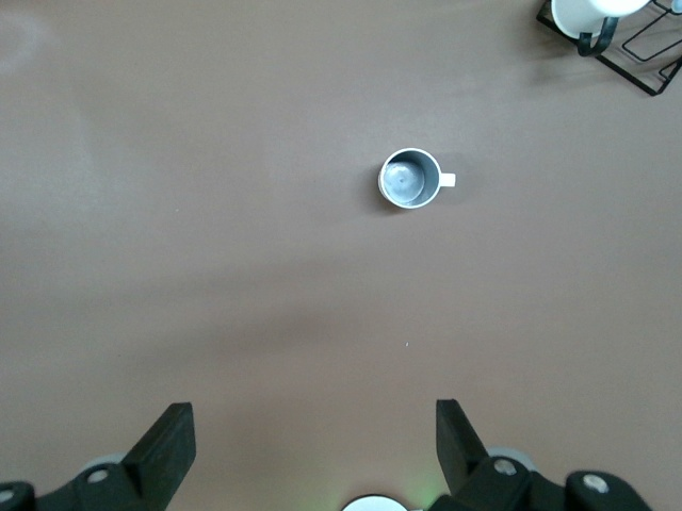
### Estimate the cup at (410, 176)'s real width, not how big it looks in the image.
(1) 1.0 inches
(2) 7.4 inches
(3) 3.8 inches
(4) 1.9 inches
3

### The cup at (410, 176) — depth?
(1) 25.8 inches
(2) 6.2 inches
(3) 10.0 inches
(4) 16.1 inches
1

